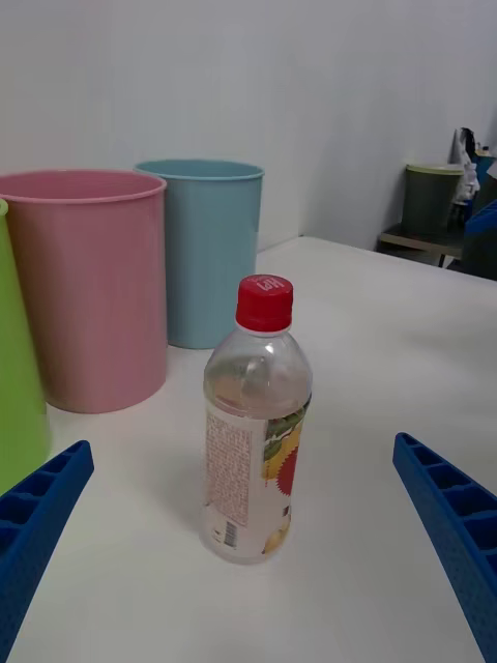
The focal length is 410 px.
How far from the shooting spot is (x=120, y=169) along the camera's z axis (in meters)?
0.568

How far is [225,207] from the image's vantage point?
1.524 ft

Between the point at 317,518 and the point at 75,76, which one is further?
the point at 75,76

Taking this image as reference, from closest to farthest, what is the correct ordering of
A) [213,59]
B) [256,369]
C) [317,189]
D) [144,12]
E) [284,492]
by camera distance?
[256,369] < [284,492] < [144,12] < [213,59] < [317,189]

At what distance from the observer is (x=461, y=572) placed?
93 mm

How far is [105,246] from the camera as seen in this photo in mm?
348

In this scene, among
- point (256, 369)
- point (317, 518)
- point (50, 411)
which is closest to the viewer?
point (256, 369)

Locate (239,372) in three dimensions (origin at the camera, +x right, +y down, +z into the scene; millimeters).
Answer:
(-4, 22, 227)

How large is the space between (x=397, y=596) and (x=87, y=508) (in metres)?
0.243

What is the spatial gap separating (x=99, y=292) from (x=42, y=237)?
0.064 m

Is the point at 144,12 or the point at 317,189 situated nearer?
the point at 144,12

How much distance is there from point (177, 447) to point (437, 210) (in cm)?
151.9

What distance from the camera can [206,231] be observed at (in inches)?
18.56

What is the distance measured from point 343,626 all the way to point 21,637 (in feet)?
0.667

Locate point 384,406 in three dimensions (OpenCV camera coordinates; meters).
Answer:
(0.156, 0.083, 0.461)

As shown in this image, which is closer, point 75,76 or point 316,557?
point 316,557

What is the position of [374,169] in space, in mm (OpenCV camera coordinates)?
(404, -523, 1288)

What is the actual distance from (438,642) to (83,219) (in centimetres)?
38.7

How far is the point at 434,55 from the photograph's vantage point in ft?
4.533

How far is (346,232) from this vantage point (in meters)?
1.271

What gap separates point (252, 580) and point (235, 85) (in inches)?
28.40

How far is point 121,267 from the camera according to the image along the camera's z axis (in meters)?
0.368

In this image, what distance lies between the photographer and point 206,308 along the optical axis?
0.524m
